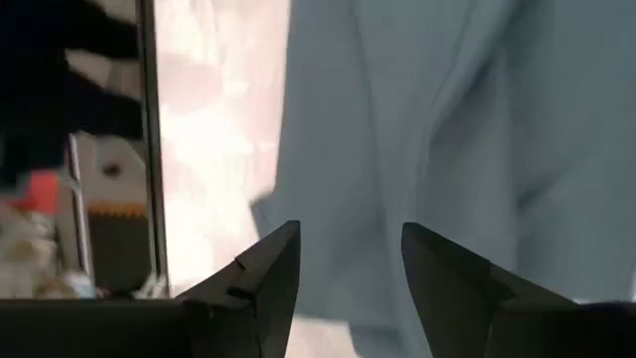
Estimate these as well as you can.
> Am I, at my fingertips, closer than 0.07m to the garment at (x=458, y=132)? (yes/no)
No
